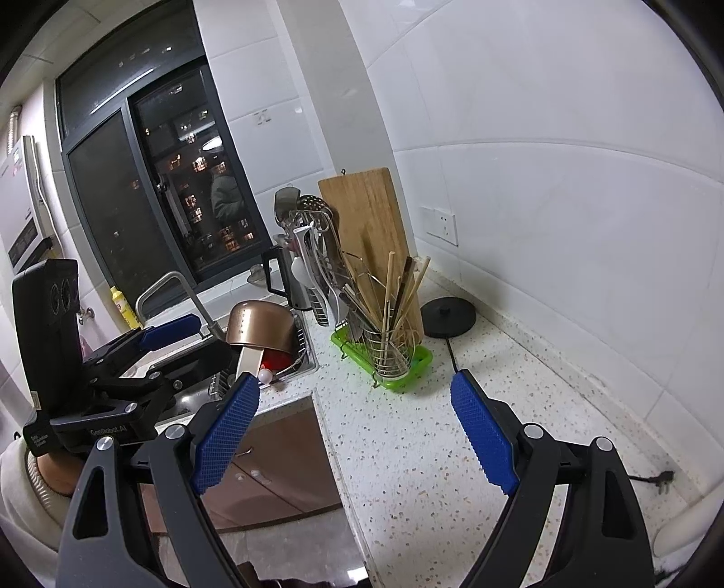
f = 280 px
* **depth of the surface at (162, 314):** 1.062 m
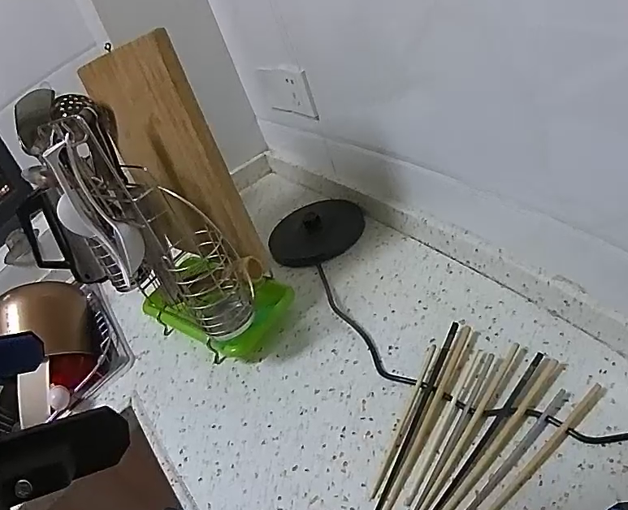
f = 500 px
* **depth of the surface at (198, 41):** 0.894 m
